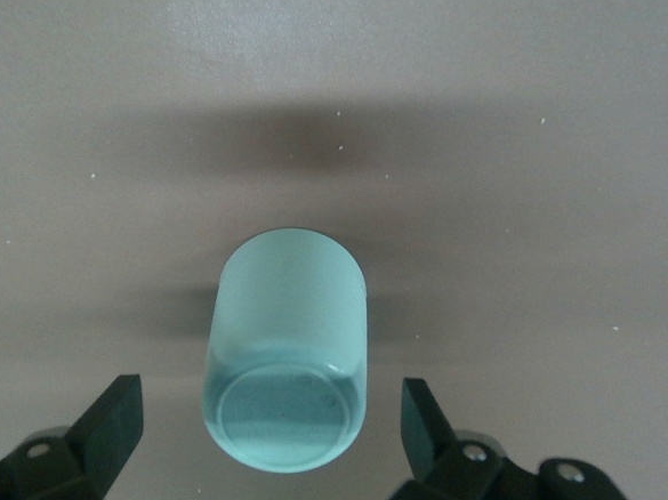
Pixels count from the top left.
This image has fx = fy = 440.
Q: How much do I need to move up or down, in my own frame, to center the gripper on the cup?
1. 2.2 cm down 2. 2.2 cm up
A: 2. 2.2 cm up
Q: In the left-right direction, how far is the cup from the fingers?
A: 0.5 cm to the right
